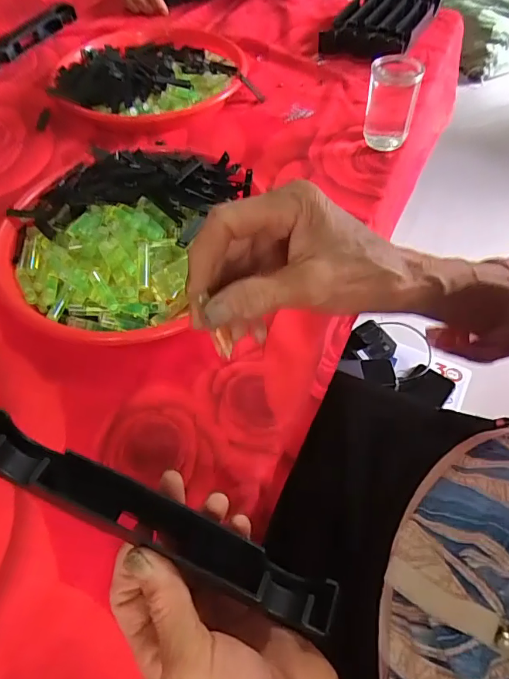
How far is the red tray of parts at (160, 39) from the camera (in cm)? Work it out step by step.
Opposite edges: (50, 84), (246, 60)
True size ≈ 25.2 cm
Size in the image = √((246 − 50)² + (84 − 60)²) = 197 px
Focal length ≈ 460 px
Distance from the camera = focal length × true size / size in the image = 460 × 25.2 / 197 = 58.8 cm
